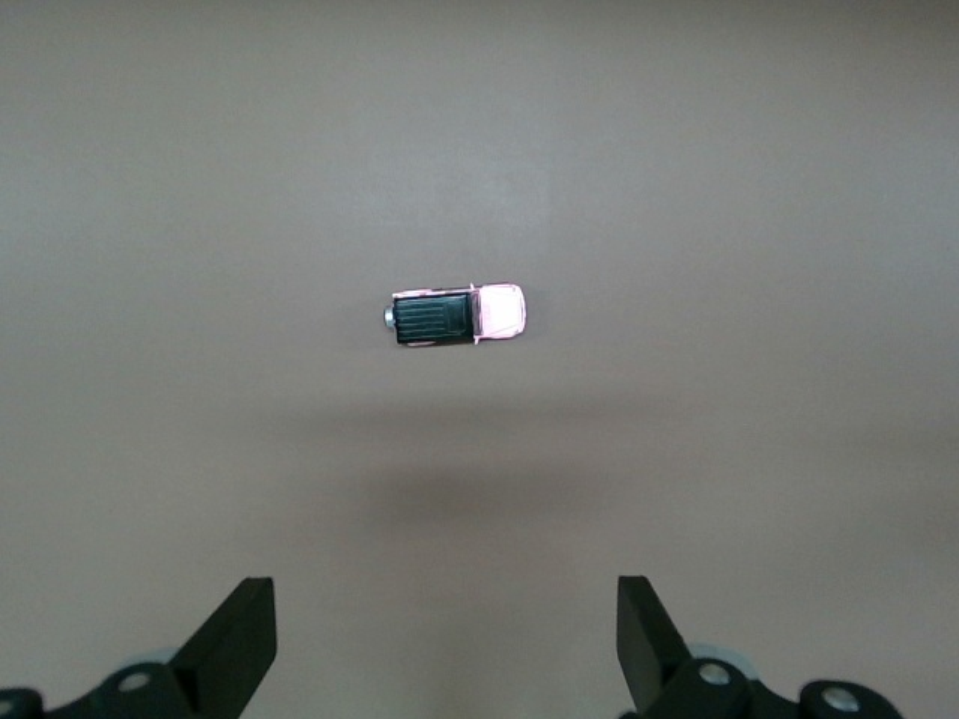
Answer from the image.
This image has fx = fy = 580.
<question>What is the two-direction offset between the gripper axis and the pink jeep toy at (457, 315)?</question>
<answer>Left 1.5 cm, then up 7.6 cm.</answer>
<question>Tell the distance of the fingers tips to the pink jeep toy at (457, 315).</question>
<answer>Roughly 38.7 cm.</answer>
